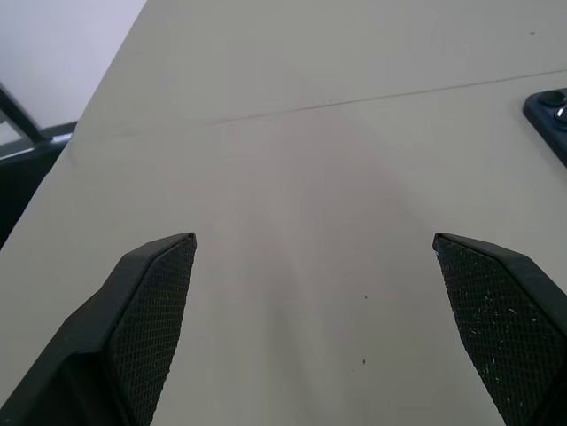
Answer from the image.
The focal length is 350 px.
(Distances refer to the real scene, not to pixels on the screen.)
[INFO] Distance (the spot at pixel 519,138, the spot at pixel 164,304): 28 cm.
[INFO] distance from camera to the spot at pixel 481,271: 8 cm.
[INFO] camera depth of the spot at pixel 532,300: 6 cm.
